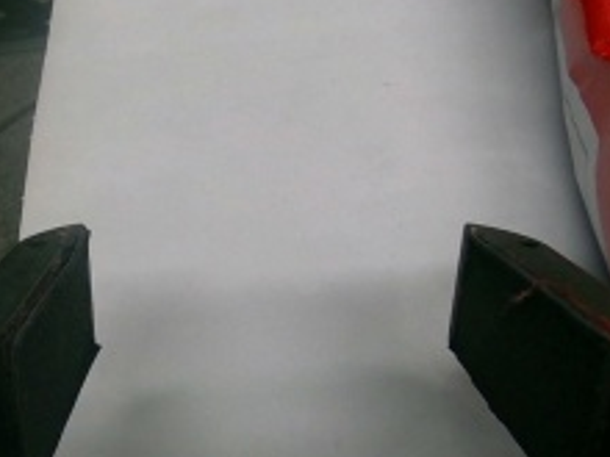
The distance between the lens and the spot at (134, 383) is 0.121 metres.
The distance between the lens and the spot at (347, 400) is 0.119 metres.
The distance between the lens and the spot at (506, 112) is 0.159 metres.
